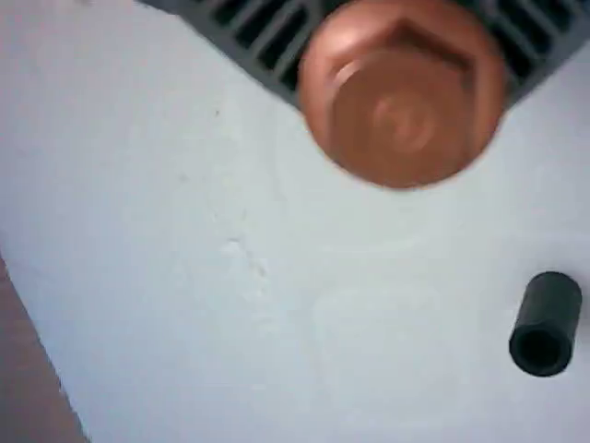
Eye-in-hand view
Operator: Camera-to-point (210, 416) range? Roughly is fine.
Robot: The depth is 216mm.
